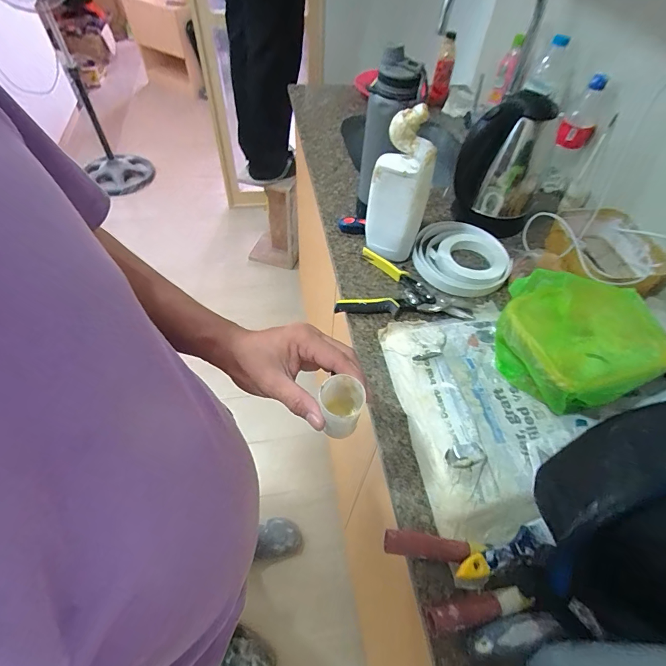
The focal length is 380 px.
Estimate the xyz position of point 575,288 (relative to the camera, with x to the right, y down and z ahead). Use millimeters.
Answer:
(359, -65, 561)

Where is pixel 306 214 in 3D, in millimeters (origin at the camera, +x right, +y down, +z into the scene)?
(-104, -465, 1529)

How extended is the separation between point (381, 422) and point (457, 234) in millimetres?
428

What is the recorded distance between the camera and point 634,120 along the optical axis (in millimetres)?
699

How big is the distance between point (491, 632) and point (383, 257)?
0.562m

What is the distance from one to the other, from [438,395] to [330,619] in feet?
2.989

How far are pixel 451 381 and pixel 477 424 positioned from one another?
70 millimetres

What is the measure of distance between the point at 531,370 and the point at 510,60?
78.8 cm

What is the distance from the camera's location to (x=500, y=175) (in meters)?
0.788

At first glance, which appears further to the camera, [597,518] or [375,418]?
[375,418]

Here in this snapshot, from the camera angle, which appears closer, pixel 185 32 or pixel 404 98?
pixel 404 98

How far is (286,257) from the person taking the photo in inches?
71.34

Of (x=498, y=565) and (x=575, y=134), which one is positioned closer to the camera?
(x=498, y=565)

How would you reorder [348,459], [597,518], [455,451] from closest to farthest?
[597,518], [455,451], [348,459]

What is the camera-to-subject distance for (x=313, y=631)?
3.415 feet

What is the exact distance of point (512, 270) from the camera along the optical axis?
68.9 centimetres

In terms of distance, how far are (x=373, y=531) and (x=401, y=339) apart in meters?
0.845

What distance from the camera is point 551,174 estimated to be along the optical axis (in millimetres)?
881

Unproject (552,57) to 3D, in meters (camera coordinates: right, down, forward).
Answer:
(0.409, -0.513, 0.725)

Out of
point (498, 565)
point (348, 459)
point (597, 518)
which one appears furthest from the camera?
point (348, 459)

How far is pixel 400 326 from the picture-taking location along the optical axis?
63.0cm

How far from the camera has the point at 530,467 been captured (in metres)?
0.476

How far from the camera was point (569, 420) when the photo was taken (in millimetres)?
520
